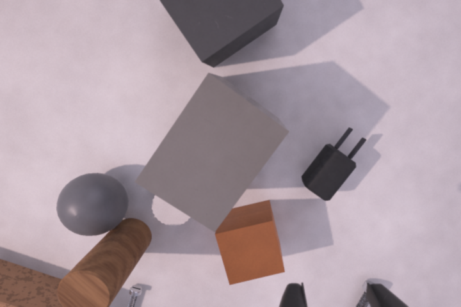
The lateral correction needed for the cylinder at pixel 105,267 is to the left.
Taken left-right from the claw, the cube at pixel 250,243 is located 1.5 inches left.
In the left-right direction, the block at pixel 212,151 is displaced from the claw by 2.2 inches left.
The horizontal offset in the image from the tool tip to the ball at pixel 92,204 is 5.4 inches left.
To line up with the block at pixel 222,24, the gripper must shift left.
